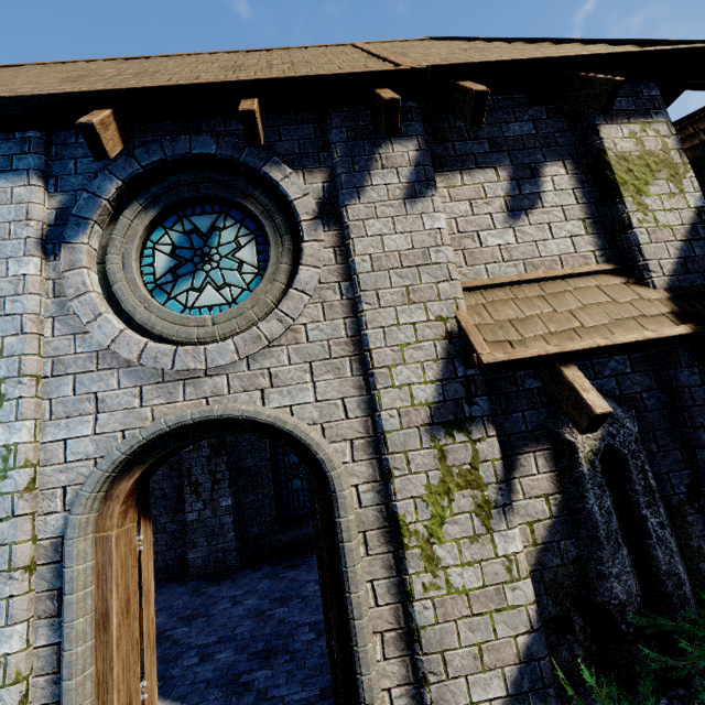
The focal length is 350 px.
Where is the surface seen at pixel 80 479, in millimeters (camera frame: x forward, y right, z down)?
(2924, -2252, 1055)

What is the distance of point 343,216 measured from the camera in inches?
138

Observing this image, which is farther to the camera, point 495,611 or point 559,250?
point 559,250

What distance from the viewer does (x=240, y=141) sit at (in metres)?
3.69

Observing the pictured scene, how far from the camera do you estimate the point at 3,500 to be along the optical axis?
2.76 metres

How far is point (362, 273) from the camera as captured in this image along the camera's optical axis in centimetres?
336

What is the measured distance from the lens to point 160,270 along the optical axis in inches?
143

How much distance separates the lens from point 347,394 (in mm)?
3203

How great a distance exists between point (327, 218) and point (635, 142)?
3514 millimetres

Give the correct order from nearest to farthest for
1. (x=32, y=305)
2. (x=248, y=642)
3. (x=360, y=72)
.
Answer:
(x=32, y=305)
(x=360, y=72)
(x=248, y=642)

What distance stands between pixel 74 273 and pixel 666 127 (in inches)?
253

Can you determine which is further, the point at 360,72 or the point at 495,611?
the point at 360,72

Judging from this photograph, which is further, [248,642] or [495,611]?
[248,642]

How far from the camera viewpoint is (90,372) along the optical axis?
10.2ft

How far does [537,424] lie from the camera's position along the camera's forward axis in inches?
131

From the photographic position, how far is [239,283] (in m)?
3.65

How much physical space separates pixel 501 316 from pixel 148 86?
389cm

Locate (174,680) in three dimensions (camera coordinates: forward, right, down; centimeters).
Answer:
(418, -211, 388)

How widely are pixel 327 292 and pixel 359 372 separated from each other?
2.77 ft

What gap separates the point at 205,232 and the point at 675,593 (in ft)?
17.9

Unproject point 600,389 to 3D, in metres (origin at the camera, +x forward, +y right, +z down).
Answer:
(3.43, 2.42, 0.36)

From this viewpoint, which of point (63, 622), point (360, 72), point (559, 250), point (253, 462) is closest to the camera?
point (63, 622)

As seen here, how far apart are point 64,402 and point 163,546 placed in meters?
6.38
